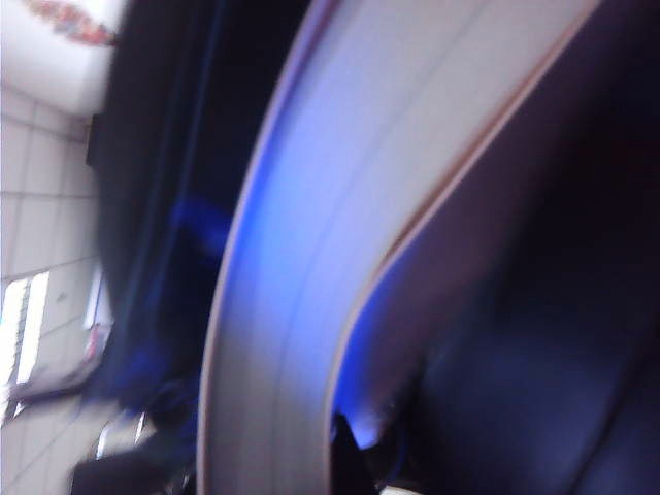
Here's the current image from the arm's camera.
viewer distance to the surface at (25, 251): 3220 mm
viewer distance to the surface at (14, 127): 2903 mm
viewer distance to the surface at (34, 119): 3059 mm
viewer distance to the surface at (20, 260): 3179 mm
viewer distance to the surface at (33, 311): 3376 mm
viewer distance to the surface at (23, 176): 3069 mm
